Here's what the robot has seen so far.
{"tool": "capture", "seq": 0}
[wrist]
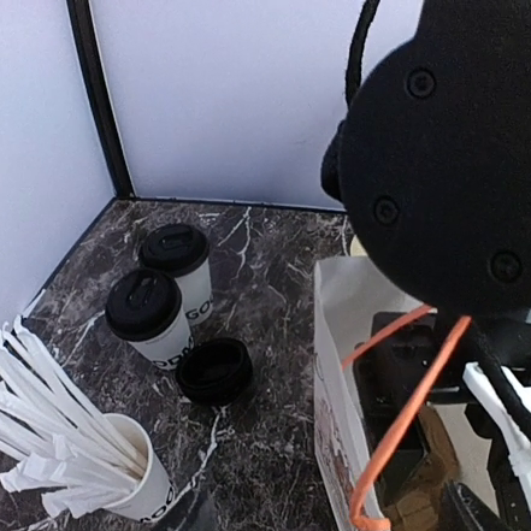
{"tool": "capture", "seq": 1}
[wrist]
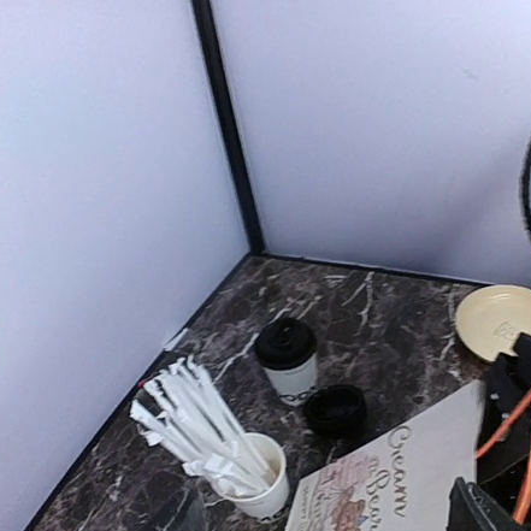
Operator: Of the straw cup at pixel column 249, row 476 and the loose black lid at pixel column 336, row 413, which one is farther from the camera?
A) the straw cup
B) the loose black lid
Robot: B) the loose black lid
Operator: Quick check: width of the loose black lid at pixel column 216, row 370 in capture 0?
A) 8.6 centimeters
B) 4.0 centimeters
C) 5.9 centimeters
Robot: A) 8.6 centimeters
